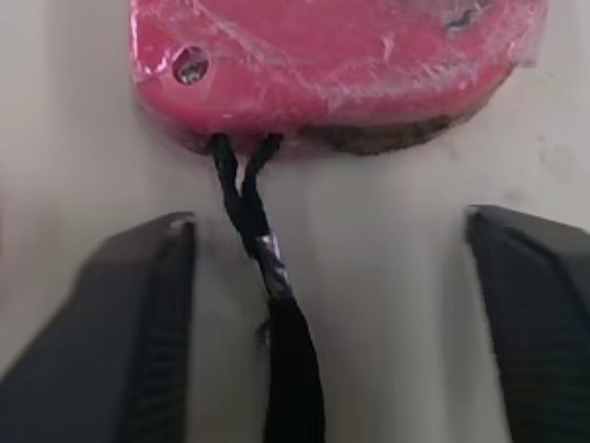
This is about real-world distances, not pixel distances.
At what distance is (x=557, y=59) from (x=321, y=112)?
0.172ft

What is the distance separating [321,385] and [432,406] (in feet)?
0.052

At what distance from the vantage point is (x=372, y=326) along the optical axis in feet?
0.357

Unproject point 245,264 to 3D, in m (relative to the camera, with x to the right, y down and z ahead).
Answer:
(-0.007, 0.006, 0.110)

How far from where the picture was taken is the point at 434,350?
0.357ft

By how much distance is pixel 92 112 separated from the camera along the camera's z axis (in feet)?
0.378

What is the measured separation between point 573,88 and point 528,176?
0.020m

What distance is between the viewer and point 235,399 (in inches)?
4.04

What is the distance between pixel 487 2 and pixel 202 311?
0.058 metres

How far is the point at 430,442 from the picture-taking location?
104 mm

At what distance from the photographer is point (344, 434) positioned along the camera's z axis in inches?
4.04

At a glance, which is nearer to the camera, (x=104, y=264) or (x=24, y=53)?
(x=104, y=264)

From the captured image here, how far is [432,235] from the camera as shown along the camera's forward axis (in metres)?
0.115

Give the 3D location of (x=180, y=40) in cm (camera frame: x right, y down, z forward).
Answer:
(-1.5, -2.4, 9.8)

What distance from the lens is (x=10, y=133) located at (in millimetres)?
111

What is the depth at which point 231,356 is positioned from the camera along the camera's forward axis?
0.343 ft

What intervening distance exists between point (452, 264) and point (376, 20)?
0.037 metres

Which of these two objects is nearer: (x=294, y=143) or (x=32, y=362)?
(x=32, y=362)

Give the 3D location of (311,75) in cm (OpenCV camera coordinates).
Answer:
(0.2, -1.9, 9.9)

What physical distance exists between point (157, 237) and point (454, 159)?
0.049m

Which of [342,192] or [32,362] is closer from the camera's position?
[32,362]
